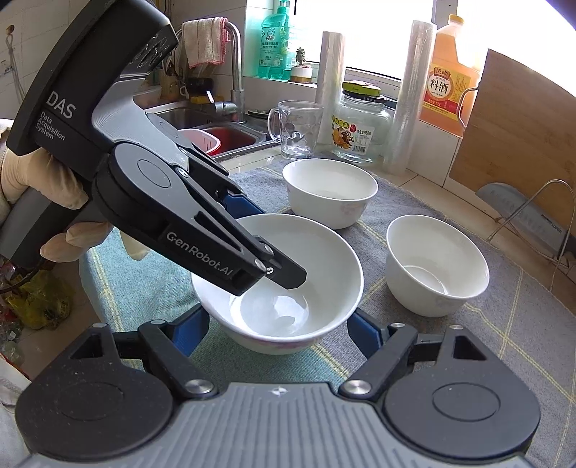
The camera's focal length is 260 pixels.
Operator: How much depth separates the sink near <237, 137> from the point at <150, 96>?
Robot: My estimate is 22.6 cm.
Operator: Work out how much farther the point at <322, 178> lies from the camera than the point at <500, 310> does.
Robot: Something like 11.8 cm.
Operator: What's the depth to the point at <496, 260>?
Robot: 28.7 cm or so.
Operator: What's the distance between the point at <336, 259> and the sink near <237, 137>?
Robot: 51.0 cm
